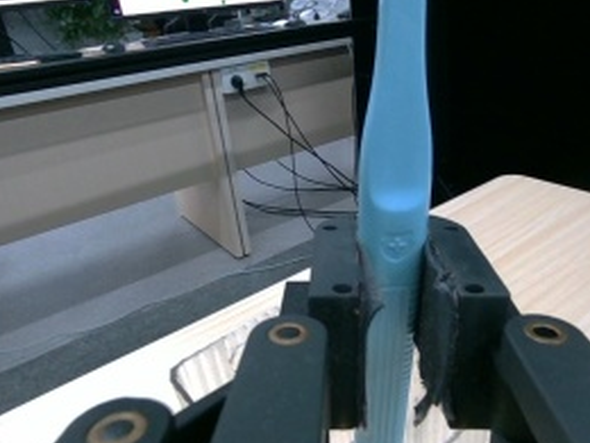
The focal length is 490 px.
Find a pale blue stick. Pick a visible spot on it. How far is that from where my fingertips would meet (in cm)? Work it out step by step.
Where the fingertips would meet: at (389, 253), depth ~ 11.4 cm
Pale blue stick: at (395, 139), depth ~ 8.3 cm
Forward = object depth - fingertip depth = 8.3 - 11.4 = -3.1 cm
Right of the fingertips ~ -0.1 cm
Down from the fingertips ~ -2.1 cm
Distance = sqrt(forward**2 + right**2 + down**2) = sqrt((-3.1)**2 + (-0.1)**2 + (-2.1)**2) = 3.7 cm
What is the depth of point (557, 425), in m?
0.054
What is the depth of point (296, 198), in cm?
200.6
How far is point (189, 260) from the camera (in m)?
1.833
